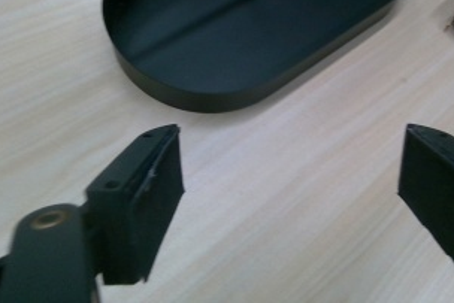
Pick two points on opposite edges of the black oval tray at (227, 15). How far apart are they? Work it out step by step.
Actual span ≈ 20.4 cm
Edges: (108, 28), (363, 28)
Apparent span = 363 - 108 = 255 px
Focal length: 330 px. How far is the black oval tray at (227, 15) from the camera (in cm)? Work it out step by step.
Depth = focal length * actual span / apparent span = 330 * 20.4 / 255 = 26.4 cm
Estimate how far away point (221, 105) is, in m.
0.227
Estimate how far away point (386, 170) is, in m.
0.240
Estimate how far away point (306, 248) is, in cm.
20.8
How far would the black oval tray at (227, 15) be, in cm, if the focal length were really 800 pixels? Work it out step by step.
Depth = focal length * actual span / apparent span = 800 * 20.4 / 255 = 64.0 cm
